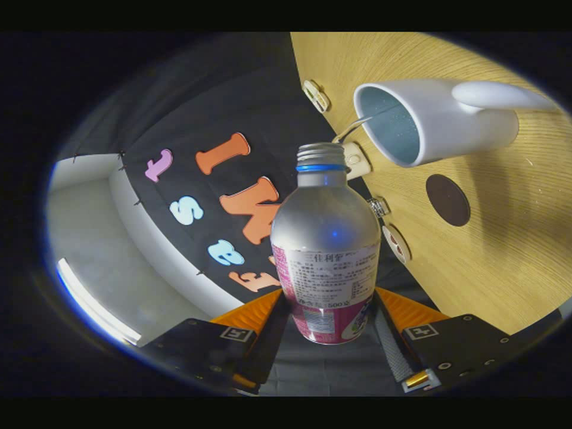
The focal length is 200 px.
Determine whether the point at (392, 336) is positioned farther from the camera than the point at (243, 321).
A: No
B: Yes
A
What distance separates the point at (425, 352) from the point at (161, 220)?
A: 43.8 inches
B: 20.0 inches
A
Is the point at (339, 315) located more distant from the camera compared to the point at (221, 212)?
A: No
B: Yes
A
what depth is the point at (425, 352) at
A: 1.6 inches
B: 0.8 inches
C: 3.1 inches
A
Where along the depth axis is the point at (161, 220), counting from the camera?
A: 16.5 inches
B: 34.9 inches
B
